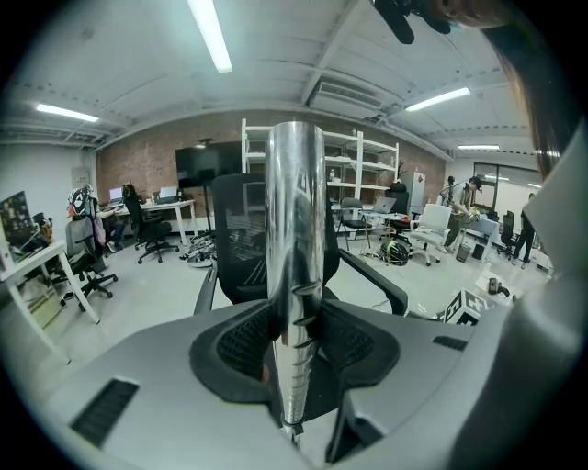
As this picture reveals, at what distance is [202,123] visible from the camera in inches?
83.55

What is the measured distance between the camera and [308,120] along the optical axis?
2.498 meters

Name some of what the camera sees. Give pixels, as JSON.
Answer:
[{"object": "wand", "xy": [295, 257]}]

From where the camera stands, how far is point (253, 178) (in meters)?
0.529

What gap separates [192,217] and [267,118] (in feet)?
8.305

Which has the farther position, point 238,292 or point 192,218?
point 192,218

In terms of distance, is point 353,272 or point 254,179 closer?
point 254,179

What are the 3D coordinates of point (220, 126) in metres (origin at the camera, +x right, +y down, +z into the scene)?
(-1.465, -2.165, 2.224)

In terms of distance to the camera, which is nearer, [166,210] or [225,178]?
[225,178]

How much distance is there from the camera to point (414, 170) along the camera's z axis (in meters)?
3.243

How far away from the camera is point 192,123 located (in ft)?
6.791

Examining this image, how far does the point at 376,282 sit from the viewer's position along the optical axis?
1.370 feet

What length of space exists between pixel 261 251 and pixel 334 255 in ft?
1.014

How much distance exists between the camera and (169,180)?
7.484 feet

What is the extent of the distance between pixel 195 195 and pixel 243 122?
172.7cm

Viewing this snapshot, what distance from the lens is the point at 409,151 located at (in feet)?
10.027

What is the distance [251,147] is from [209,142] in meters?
0.794

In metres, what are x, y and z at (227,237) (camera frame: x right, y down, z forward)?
(-0.235, 0.015, 0.475)
